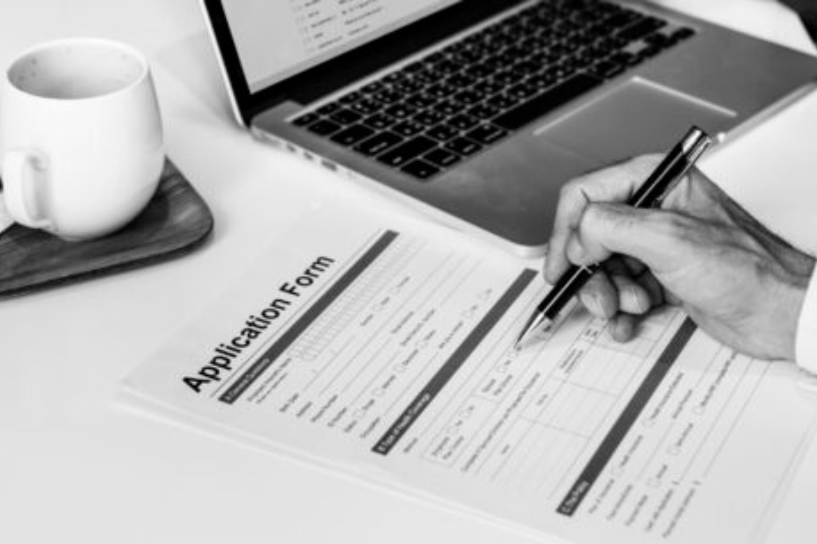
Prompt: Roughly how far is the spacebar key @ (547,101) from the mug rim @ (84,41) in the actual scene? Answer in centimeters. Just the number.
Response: 28.0

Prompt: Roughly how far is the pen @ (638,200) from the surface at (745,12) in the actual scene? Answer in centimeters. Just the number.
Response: 34.0

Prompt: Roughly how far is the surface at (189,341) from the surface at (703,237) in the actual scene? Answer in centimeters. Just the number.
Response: 25.1

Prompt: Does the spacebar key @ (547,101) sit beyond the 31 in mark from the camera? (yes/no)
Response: Yes

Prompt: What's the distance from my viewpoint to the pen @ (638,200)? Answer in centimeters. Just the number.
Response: 99.7

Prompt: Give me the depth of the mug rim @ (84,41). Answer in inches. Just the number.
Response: 40.3

